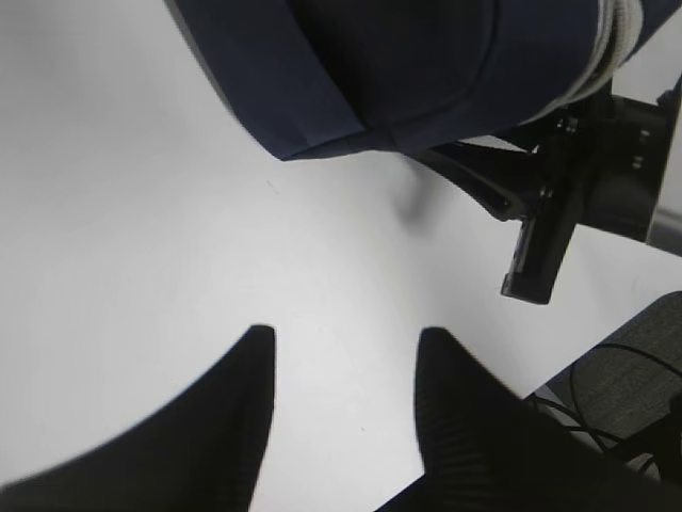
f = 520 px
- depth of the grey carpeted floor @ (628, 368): 1458 mm.
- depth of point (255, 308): 325 mm.
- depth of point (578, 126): 229 mm.
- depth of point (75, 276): 294 mm.
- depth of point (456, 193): 356 mm.
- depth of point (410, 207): 347 mm.
